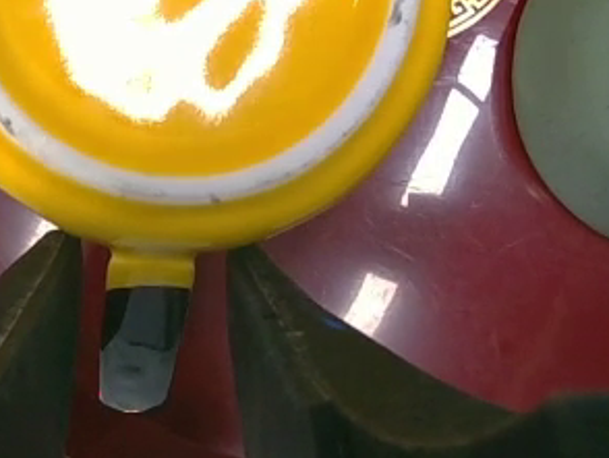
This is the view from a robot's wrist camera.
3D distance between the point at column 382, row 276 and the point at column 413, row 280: 0.8 cm
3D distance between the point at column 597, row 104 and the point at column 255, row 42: 10.1 cm
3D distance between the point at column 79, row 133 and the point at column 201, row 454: 11.1 cm
